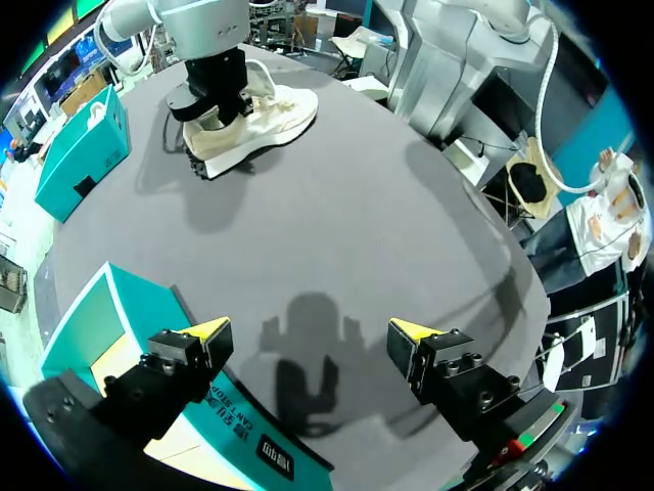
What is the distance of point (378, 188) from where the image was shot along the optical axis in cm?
36.8

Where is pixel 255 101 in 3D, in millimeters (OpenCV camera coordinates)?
(-102, -229, 281)

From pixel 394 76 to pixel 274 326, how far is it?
0.99 m

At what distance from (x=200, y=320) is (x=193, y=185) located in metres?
0.23

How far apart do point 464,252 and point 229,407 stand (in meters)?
0.44

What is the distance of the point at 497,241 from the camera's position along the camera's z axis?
36.5 cm

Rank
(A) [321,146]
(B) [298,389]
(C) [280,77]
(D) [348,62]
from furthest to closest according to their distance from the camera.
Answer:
(D) [348,62] → (C) [280,77] → (A) [321,146] → (B) [298,389]

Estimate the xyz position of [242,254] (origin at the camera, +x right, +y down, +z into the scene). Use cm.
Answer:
(-11.2, 1.4, 30.0)

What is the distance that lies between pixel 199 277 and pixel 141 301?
114mm

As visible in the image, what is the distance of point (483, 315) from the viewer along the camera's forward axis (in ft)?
0.99

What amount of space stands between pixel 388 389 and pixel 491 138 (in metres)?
1.22

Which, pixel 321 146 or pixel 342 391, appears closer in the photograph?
pixel 342 391

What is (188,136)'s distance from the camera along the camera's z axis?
262 mm

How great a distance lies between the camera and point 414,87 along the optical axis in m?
0.58

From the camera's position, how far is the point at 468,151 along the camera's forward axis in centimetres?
81.6

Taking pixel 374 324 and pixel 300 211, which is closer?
pixel 374 324

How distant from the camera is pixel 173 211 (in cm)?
31.1

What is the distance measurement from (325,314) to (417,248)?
0.19m

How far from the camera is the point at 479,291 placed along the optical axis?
31.9 cm

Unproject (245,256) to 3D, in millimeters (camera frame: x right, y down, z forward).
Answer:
(-107, 16, 300)

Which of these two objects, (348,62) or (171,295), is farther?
(348,62)

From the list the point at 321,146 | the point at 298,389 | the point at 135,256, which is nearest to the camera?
the point at 298,389

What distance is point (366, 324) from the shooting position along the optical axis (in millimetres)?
283
